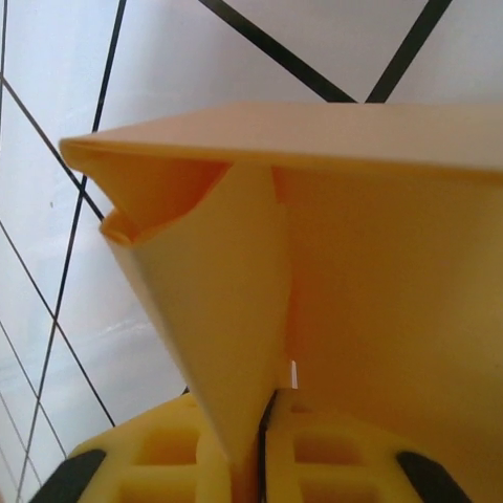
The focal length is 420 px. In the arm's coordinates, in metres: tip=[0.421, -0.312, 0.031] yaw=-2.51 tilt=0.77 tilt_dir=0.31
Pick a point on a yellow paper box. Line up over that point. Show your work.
Yellow paper box: at (391, 248)
Spot straight below the gripper: (312, 366)
Offset right in the picture ~ 0.020 m
Offset up in the picture ~ 0.036 m
Picture right, in the arm's axes = (cos(yaw), sin(yaw)) = (cos(-2.51), sin(-2.51)) = (-0.807, -0.590)
Picture up, in the arm's axes = (-sin(yaw), cos(yaw)) = (0.590, -0.807)
Move = offset right * picture right + offset up * picture up = 0.020 * (-0.807, -0.590) + 0.036 * (0.590, -0.807) = (0.005, -0.041) m
Target = tip + move = (0.421, -0.312) + (0.005, -0.041) = (0.426, -0.353) m
Distance to move = sqrt(0.005**2 + (-0.041)**2) = 0.041 m
Lined up to begin with (within 0.02 m)? 0.041 >= 0.02, so no
